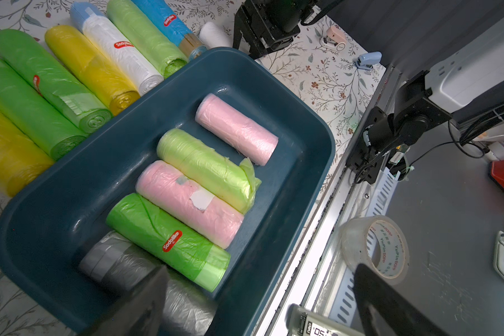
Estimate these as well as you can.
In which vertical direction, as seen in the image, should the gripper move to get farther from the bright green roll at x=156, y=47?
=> Down.
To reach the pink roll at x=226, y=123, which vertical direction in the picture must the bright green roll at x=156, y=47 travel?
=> Down.
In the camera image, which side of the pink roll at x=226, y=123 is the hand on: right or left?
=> Right.
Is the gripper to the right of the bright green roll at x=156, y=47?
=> Yes.
